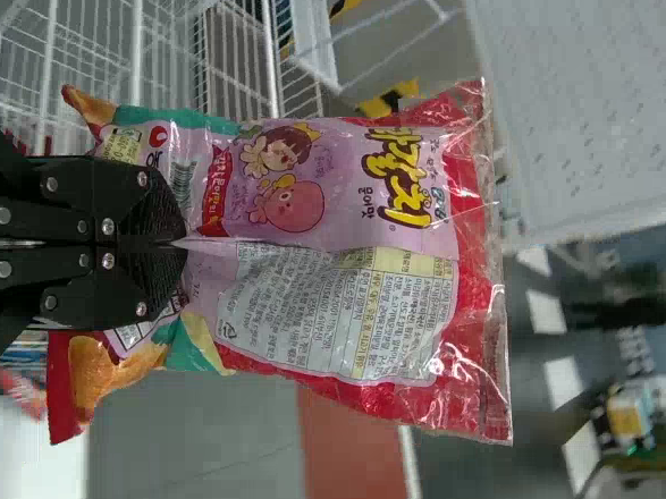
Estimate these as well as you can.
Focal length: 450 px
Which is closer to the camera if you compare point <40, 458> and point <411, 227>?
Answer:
point <411, 227>
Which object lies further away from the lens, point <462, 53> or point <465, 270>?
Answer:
point <462, 53>
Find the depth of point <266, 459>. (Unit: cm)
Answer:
176.4
